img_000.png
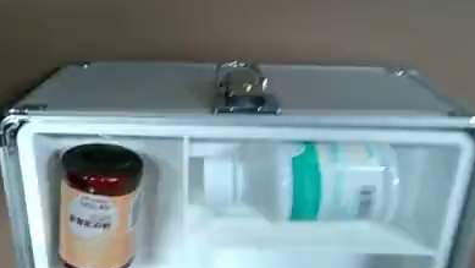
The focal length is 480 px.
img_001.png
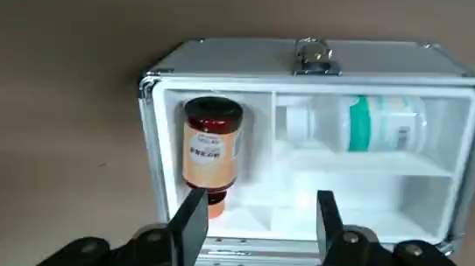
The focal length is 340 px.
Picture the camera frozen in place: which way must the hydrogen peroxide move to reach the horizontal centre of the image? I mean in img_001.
left
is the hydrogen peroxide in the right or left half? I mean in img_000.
right
